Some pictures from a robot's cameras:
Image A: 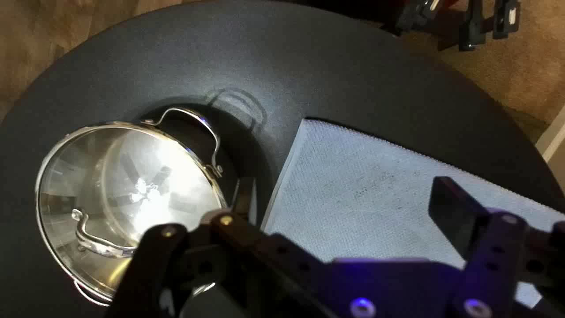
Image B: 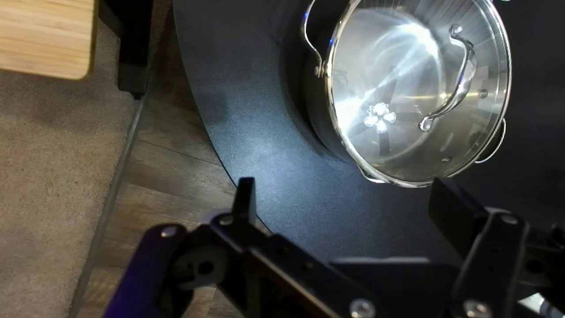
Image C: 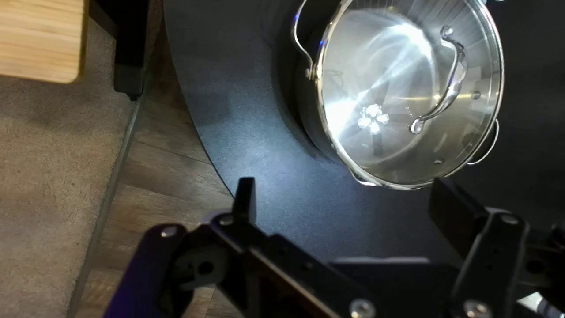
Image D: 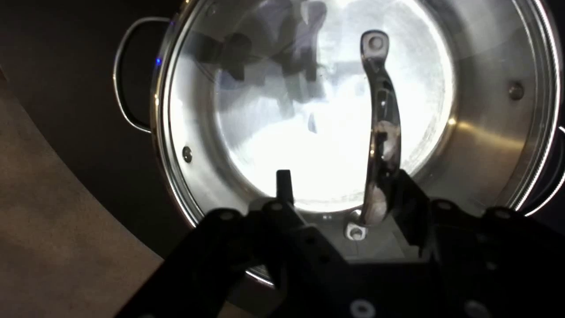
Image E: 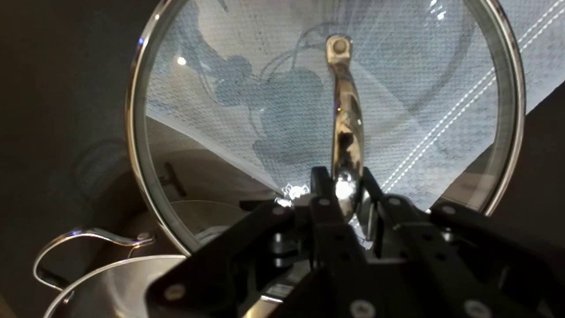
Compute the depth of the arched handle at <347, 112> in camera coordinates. The arched handle at <347, 112> sits about 0.158 m away.
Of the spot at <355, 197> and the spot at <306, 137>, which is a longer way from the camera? I think the spot at <306, 137>.
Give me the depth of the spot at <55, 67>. Somewhere near 0.301 m.
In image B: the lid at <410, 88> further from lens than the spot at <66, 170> no
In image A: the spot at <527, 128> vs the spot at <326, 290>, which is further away The more distant is the spot at <527, 128>.
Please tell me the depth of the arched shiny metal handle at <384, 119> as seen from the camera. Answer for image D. Close to 0.144 m.
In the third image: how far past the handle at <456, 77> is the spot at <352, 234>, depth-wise by 0.191 m
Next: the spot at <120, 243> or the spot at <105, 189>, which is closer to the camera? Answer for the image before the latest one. The spot at <105, 189> is closer to the camera.
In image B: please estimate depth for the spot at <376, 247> 0.523 m or so.
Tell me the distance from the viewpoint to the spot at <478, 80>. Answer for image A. I'd estimate 1.099 m.
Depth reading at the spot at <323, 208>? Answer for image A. Estimated at 0.483 m.
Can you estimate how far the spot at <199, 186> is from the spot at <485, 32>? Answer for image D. The distance is about 0.241 m.
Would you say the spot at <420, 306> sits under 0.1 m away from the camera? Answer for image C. yes
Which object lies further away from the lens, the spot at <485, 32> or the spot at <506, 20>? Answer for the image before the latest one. The spot at <485, 32> sits farther back.
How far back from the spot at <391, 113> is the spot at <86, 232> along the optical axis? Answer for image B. Roughly 0.612 m farther from the camera.
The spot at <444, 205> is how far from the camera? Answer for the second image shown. Its depth is about 0.147 m.
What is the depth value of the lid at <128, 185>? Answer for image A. Depth: 0.514 m.
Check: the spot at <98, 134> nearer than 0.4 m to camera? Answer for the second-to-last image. yes
